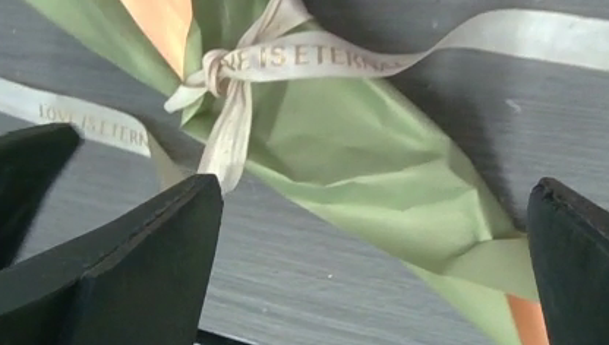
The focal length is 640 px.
Where along the depth axis is the spot at pixel (456, 263), counting from the camera in millimetres?
Answer:
309mm
Give me the direct distance from the spot at pixel (464, 309) to the spot at pixel (456, 86). Measure in millimetres.
Answer:
117mm
How much distance separates the camera from the spot at pixel (261, 101) in millimetres?
Answer:
323mm
In this photo, does the spot at pixel (463, 60) lie less than 100mm from the point the shot was taken from?
Answer:
nope
Camera distance of the spot at pixel (376, 212) in millimetres?
Answer:
323mm
What's the camera's distance to the spot at pixel (456, 86) in millimetres?
Answer:
338mm
